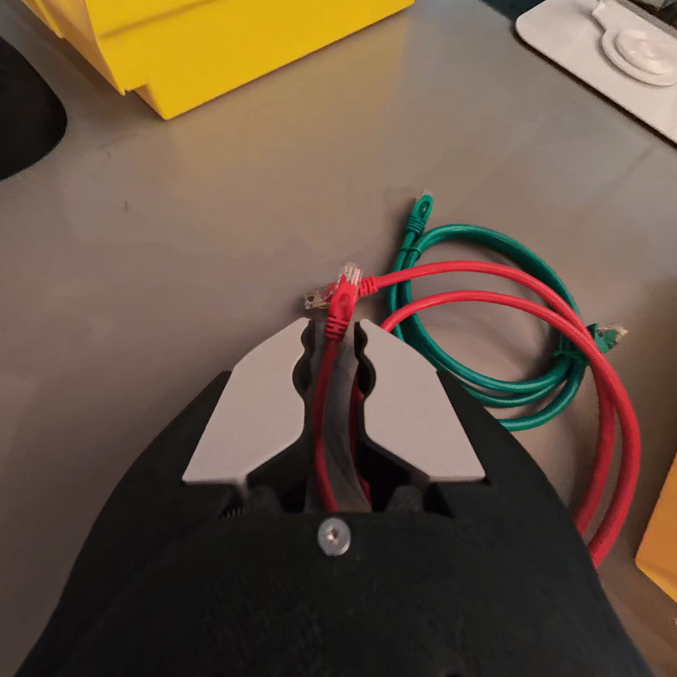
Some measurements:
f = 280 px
How long would a straight line from the spot at pixel [105, 497] to the yellow bin at [219, 47] be? A rough figure will do. Tell me briefly.
Straight line: 26 centimeters.
the spot at pixel [52, 280] vs the spot at pixel [169, 449], which is further away
Tell me briefly.
the spot at pixel [52, 280]
What is the Euclidean distance between the grey table at [183, 256] and the spot at pixel [212, 0]? A rough figure will do. Answer in a sentence.
That's roughly 14 centimeters.
How far does the camera sit from the spot at pixel [119, 380]? A rough figure will do. Tell me briefly.
Around 14 centimeters.
I'm trying to figure out if the yellow bin at [219, 47] or the spot at pixel [105, 497] is closer to the camera. Which? Answer in a sentence.
The spot at pixel [105, 497] is closer to the camera.
From where the camera stands, is the spot at pixel [445, 422] or the spot at pixel [212, 0] closer? Tell me briefly.
the spot at pixel [445, 422]
Distance of the grey table at [183, 256] from camera < 30 centimeters?
yep
